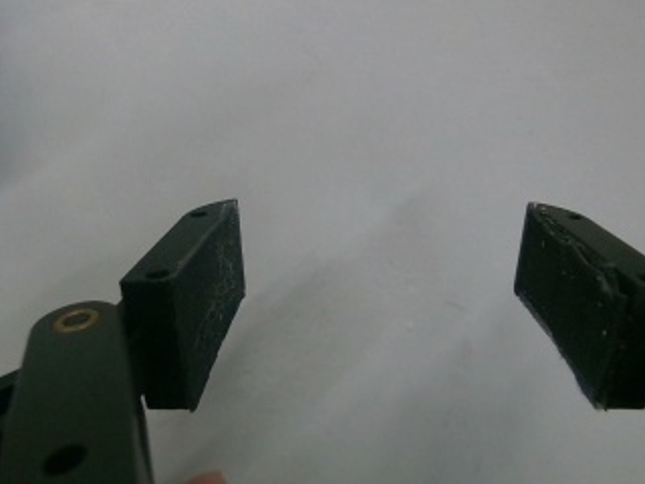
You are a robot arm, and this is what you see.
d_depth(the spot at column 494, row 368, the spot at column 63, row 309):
5.2 cm.
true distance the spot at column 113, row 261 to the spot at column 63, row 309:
5.8 cm.
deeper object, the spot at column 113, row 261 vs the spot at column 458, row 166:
The spot at column 458, row 166.
